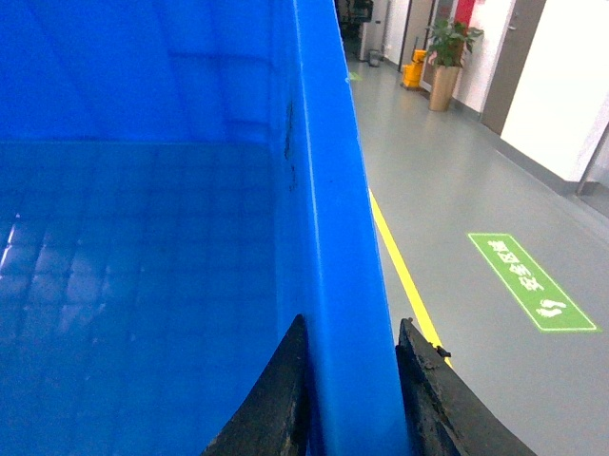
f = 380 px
How much is the distance from the spot at (46, 233) to the spot at (411, 337) in mm? Format: JSON
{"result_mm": 253}

Which is the closer of the two, the spot at (46, 233) or the spot at (411, 337)? Format: JSON
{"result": "spot at (411, 337)"}

What's the depth to the spot at (34, 440) in mm? Format: JSON
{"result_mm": 190}

